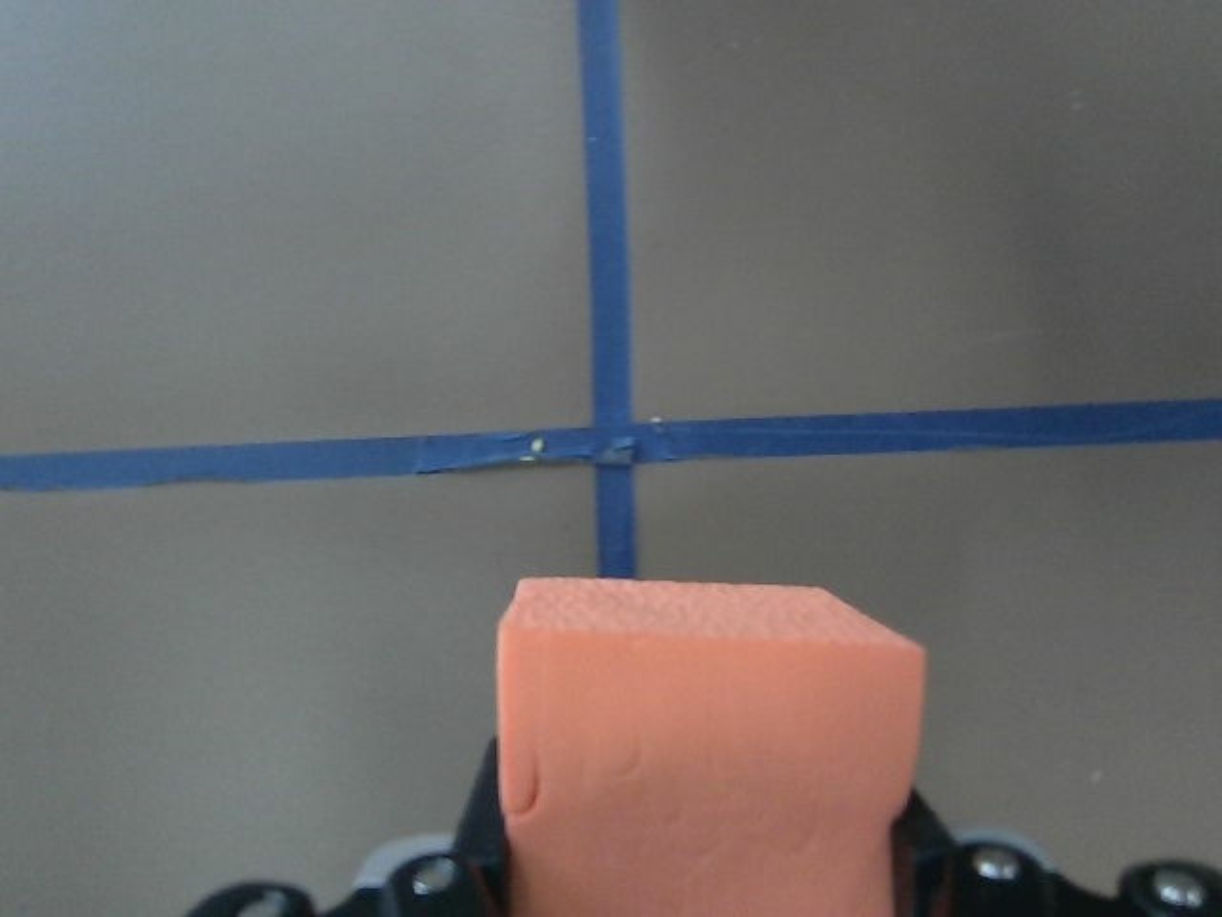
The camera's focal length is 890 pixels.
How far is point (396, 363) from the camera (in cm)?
22.8
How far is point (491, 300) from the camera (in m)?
0.228
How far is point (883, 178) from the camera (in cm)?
22.4
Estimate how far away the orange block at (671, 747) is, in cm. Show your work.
Physical size ≈ 5.6 cm
Endpoints: (501, 747), (917, 747)
Size in the image = 917 − 501 = 416 px
Distance from the camera = focal length × physical size ÷ size in the image = 890 × 5.6 ÷ 416 = 12.0 cm
